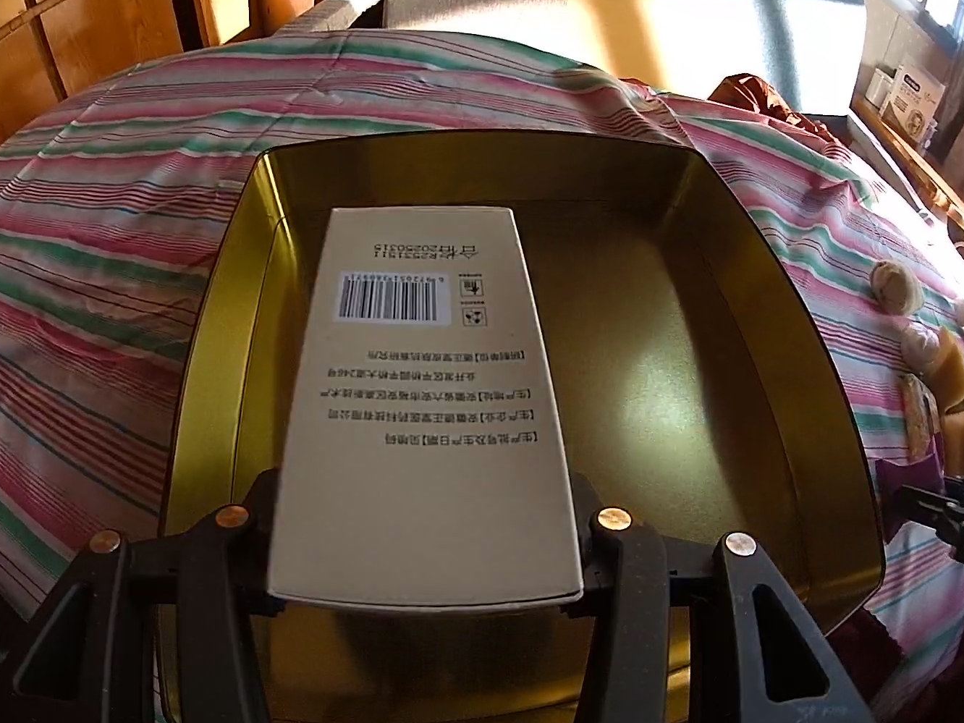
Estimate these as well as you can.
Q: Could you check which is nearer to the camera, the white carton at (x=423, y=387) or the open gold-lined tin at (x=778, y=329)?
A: The white carton is nearer the lens.
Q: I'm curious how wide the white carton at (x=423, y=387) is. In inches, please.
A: Around 2.1 in, I'd say.
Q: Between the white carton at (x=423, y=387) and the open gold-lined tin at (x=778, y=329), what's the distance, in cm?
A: They're about 21.3 cm apart.
